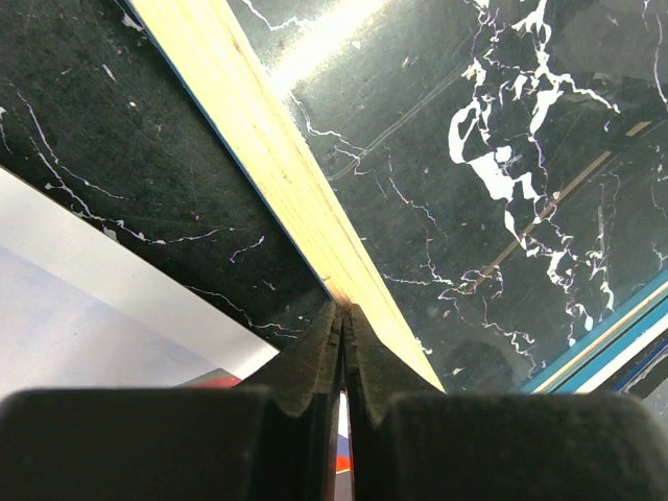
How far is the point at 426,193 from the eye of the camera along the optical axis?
166 millimetres

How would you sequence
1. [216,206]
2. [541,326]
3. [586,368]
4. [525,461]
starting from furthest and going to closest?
1. [586,368]
2. [541,326]
3. [216,206]
4. [525,461]

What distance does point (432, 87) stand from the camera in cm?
14.6

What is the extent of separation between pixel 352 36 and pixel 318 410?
0.342ft

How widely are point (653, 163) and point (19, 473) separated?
0.879 feet

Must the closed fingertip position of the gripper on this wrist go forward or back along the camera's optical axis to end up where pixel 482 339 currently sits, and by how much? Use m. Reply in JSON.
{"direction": "forward", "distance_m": 0.075}

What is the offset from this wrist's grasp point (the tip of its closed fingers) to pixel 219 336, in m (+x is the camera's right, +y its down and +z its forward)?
(-0.040, 0.009, 0.001)

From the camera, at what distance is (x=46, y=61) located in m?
0.102

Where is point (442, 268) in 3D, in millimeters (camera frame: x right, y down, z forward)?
(45, 8, 187)

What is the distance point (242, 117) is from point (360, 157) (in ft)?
0.148

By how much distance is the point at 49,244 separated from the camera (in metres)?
0.115

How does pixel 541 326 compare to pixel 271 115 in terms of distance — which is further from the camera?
pixel 541 326

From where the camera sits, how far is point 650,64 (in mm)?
185

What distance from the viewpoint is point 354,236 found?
146 millimetres

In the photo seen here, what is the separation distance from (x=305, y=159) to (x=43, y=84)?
6.3 cm

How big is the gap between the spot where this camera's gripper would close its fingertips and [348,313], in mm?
18

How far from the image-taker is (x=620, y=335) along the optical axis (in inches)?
10.58

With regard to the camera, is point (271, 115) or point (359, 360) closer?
point (359, 360)

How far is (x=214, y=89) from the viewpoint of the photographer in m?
0.110

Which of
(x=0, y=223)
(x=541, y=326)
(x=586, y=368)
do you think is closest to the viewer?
(x=0, y=223)

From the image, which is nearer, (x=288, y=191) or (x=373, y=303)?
(x=288, y=191)

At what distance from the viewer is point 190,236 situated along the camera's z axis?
0.135 meters

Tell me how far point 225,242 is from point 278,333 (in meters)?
0.044

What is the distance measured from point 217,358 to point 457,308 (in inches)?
4.28

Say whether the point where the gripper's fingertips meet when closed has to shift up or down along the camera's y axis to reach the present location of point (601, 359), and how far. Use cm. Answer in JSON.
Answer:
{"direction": "down", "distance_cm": 4.7}

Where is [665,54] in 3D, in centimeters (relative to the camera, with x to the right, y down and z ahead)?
(14.1, -8.3, 18.6)

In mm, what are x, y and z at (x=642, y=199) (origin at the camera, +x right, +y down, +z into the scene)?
(161, -26, 228)
